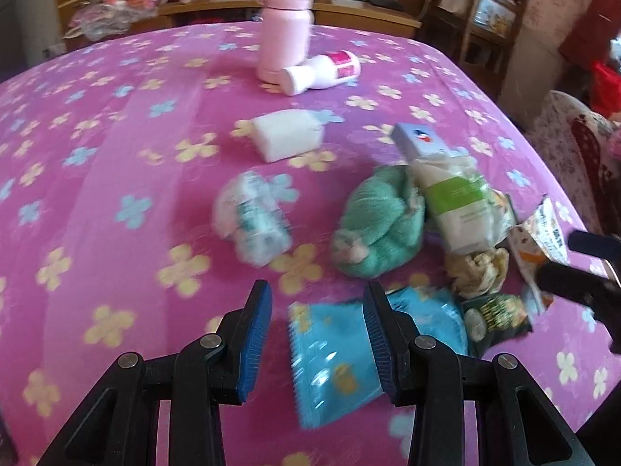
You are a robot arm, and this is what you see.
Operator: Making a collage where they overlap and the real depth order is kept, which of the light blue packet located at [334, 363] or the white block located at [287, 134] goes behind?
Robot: The white block.
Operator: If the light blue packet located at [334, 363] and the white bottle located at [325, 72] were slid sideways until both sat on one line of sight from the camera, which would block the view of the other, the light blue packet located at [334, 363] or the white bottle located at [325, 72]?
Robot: The light blue packet.
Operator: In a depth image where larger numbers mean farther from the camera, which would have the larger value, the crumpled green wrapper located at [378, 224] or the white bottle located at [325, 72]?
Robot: The white bottle.
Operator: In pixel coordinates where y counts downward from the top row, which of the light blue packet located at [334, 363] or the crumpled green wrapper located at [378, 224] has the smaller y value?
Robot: The crumpled green wrapper.
